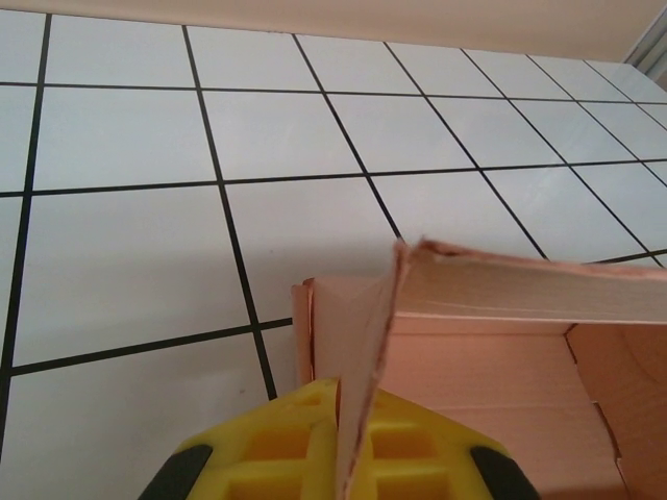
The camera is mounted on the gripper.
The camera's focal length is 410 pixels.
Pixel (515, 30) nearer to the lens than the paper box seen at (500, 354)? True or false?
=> false
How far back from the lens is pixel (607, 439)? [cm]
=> Somewhere near 19.9 centimetres.
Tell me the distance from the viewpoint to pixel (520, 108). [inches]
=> 16.1 inches from the camera.
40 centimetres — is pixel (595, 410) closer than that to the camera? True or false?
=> true
